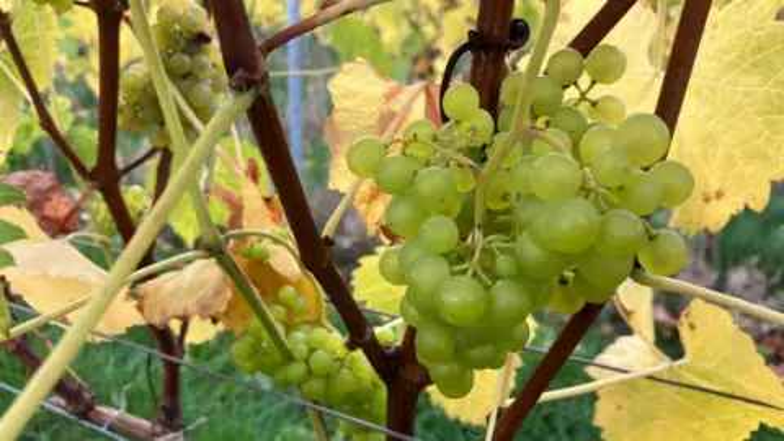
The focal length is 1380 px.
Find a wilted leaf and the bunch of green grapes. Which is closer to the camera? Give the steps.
Wilted leaf: at (185, 293), depth ≈ 52.4 cm
Bunch of green grapes: at (526, 209), depth ≈ 37.8 cm
Depths: 37.8 < 52.4
Closer: bunch of green grapes
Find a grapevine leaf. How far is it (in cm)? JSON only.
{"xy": [368, 118], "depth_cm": 53.3}
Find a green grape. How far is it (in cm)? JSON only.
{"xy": [642, 138], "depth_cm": 37.6}
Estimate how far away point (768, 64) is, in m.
0.478
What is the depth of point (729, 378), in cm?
54.0
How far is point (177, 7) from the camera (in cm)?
57.2
